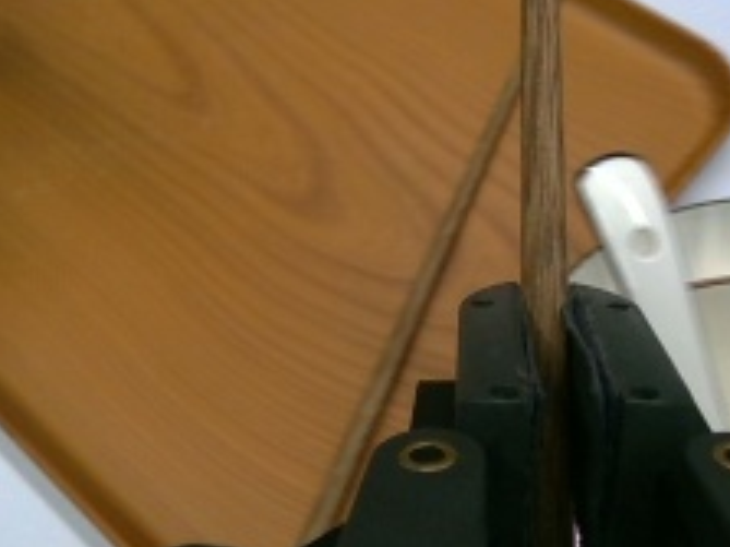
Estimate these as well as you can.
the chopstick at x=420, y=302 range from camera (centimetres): 23.6
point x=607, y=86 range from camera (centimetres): 27.2
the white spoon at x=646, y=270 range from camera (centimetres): 14.4
